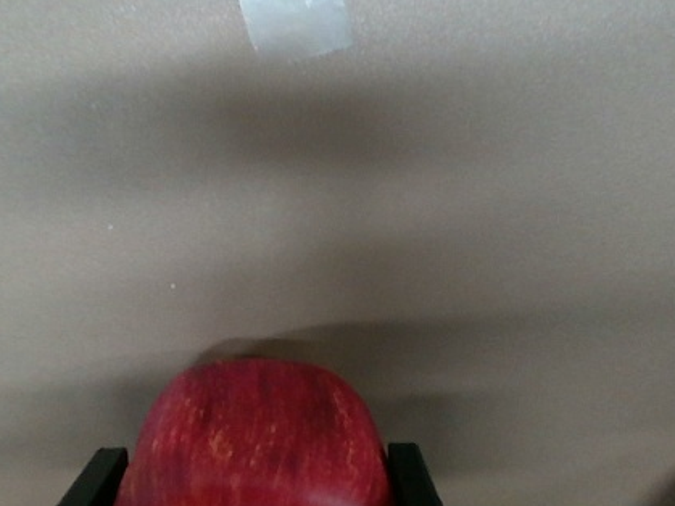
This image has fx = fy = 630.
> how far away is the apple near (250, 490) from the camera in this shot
Looks like 11.8cm.
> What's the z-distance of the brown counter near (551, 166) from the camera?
It's 15.7cm away.
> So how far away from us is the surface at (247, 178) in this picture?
Roughly 15.6cm from the viewpoint.
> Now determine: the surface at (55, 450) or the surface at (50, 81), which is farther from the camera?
The surface at (55, 450).
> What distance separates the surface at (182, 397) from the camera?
About 14.0cm.
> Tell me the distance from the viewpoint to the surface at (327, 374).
The depth is 15.6cm.
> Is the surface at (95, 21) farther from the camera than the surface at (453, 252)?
no
